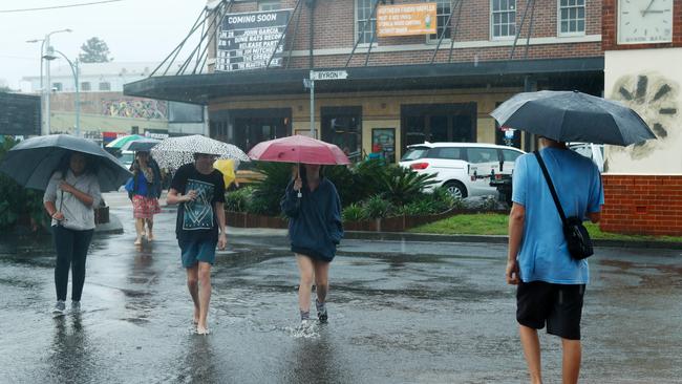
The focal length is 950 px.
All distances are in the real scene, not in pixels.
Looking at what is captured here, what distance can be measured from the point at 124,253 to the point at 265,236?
3759 mm

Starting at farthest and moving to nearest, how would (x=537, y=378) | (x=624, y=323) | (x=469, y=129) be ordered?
1. (x=469, y=129)
2. (x=624, y=323)
3. (x=537, y=378)

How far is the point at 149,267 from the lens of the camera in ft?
44.3

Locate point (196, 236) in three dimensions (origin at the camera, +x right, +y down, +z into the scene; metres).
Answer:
(-1.30, 0.40, 8.60)

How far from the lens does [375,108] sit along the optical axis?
113 ft

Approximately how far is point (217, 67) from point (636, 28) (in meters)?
21.6

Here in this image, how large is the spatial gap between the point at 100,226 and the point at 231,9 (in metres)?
19.8

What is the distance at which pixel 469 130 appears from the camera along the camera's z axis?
33.3m

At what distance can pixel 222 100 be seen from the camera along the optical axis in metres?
37.9

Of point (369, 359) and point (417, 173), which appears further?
point (417, 173)

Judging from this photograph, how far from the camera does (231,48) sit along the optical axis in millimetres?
36000

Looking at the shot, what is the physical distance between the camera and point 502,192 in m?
21.7

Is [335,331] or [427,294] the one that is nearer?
[335,331]

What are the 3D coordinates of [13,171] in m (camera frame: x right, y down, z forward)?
(-3.39, -0.21, 9.86)

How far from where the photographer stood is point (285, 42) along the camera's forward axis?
35.7 metres

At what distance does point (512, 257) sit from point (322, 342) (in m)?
2.71

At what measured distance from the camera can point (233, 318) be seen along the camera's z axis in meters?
9.33

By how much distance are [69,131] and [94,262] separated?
62.0 meters

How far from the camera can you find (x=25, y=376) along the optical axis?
22.5 ft

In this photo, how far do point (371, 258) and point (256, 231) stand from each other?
5.56 metres

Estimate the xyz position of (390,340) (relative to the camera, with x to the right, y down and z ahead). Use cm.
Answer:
(43, 128, 824)

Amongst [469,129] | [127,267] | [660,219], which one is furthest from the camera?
[469,129]

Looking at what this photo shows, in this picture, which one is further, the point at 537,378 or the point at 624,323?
the point at 624,323
